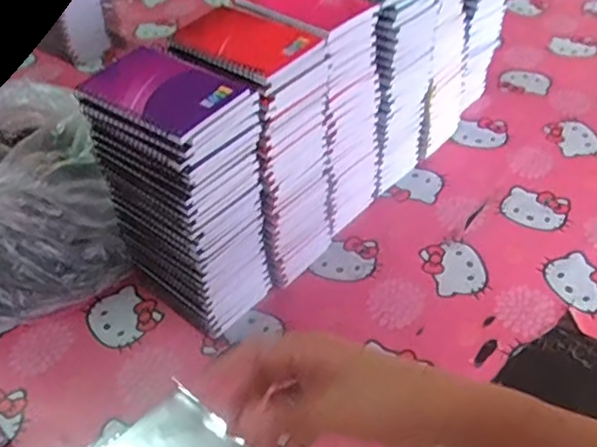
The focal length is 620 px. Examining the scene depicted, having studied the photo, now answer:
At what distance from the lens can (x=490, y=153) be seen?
892 mm

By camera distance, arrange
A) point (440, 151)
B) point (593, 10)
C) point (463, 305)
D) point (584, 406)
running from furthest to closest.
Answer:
1. point (593, 10)
2. point (440, 151)
3. point (463, 305)
4. point (584, 406)

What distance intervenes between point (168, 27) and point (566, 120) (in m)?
0.74

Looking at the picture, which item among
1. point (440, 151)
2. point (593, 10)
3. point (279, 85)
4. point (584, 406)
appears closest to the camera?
point (279, 85)

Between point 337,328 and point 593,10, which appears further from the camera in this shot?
point 593,10

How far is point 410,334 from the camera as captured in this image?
0.67 meters

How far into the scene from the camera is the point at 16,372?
2.168 feet

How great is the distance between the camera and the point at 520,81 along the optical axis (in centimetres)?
101.8

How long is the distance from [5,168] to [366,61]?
1.222 feet

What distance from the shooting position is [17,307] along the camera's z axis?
27.28 inches

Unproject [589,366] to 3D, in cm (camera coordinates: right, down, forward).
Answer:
(29.6, 14.5, 63.2)

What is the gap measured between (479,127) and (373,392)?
65.2 centimetres

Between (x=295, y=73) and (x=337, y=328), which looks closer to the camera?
(x=295, y=73)

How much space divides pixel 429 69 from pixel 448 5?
84 millimetres

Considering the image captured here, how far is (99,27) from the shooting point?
112.8cm

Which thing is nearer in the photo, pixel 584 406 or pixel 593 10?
pixel 584 406

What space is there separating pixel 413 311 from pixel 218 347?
8.50 inches

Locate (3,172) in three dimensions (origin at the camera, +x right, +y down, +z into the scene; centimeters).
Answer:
(-27.2, -4.7, 57.5)

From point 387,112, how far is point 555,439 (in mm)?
453

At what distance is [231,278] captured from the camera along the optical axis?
67.5 cm

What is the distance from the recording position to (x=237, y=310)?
694 mm

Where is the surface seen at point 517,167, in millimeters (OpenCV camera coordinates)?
(304, -78, 865)

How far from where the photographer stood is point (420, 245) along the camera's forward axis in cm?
75.9
